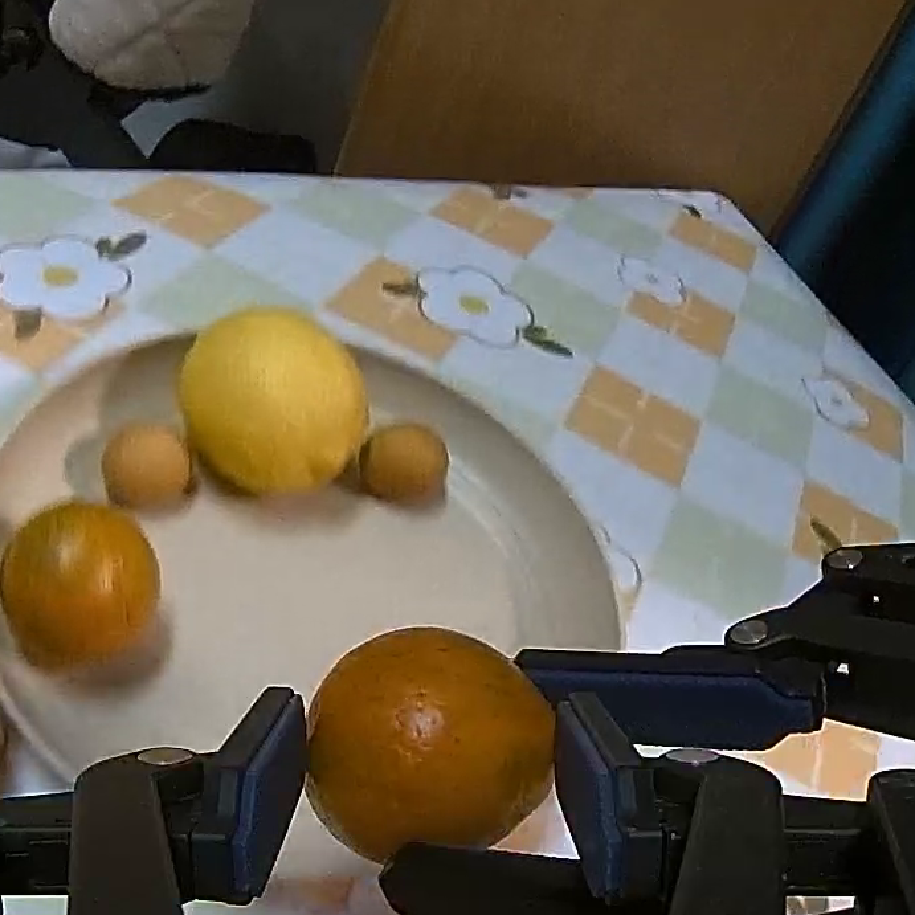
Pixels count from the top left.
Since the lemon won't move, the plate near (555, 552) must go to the left in the image to meet it.
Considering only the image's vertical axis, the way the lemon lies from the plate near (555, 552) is up.
